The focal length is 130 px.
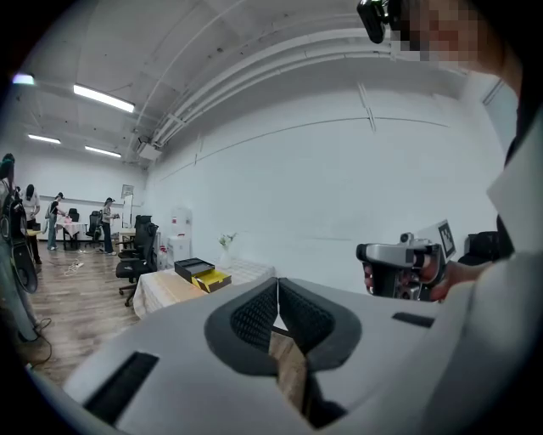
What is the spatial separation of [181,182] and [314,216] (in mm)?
2494

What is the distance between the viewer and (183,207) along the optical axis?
70.92 inches

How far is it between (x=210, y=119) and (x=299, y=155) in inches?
81.59

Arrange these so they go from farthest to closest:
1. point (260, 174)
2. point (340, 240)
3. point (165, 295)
1. point (260, 174)
2. point (340, 240)
3. point (165, 295)

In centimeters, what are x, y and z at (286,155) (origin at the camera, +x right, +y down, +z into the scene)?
(13.6, -60.6, 120.5)

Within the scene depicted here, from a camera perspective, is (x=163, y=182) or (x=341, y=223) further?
(x=163, y=182)

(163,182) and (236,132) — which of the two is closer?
(236,132)

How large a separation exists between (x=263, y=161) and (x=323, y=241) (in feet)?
3.287

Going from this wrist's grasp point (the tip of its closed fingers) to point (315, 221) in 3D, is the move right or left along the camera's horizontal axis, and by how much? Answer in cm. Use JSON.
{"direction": "right", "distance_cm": 35.3}

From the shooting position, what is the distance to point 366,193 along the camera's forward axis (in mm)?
886

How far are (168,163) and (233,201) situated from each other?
9.305ft

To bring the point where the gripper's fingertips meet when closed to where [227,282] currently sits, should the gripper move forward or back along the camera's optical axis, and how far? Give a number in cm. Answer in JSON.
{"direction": "forward", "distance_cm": 63.5}

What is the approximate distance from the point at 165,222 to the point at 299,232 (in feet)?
9.668

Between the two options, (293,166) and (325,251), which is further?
(293,166)

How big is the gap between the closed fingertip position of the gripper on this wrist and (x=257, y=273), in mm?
958

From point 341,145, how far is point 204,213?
1855 mm

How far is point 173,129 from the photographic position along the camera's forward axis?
175.2cm

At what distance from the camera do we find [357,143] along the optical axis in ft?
3.022

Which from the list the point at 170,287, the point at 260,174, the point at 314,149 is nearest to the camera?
the point at 170,287

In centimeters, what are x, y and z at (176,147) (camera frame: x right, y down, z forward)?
(-238.0, -172.0, 251.8)

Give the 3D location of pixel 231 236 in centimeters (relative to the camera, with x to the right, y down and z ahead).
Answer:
(-35.2, 17.1, 105.2)

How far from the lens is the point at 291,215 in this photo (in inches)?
45.25

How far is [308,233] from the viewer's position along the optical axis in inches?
42.29

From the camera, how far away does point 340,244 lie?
0.957m

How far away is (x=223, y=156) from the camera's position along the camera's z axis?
1.615 m

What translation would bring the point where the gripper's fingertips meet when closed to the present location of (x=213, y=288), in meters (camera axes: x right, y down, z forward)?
(-0.349, 0.361, 0.533)

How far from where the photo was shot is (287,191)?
117.8 cm
